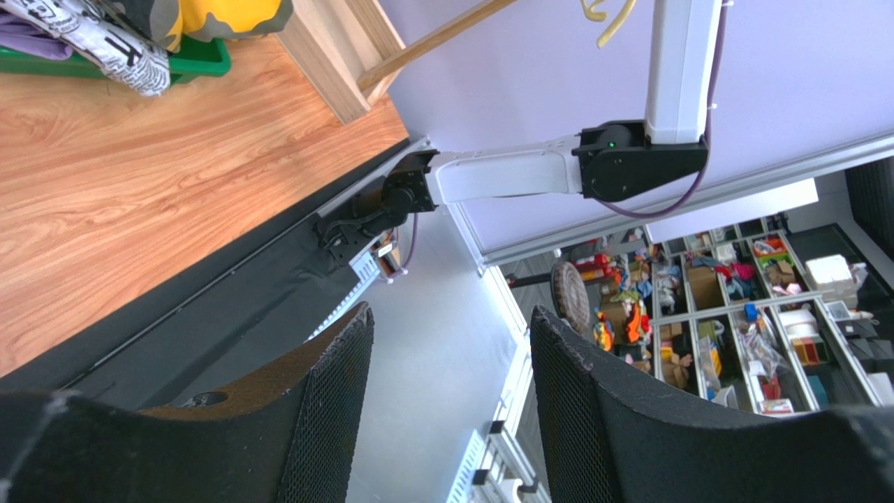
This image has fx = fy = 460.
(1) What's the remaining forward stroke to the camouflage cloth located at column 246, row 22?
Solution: Around 32.7 cm forward.
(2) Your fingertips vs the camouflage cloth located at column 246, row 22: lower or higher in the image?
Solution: In the image, the fingertips appear lower than the camouflage cloth located at column 246, row 22.
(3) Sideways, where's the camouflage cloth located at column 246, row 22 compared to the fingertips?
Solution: 18.3 cm to the left, roughly.
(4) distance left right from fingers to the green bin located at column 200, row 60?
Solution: 25.5 cm to the left, more or less.
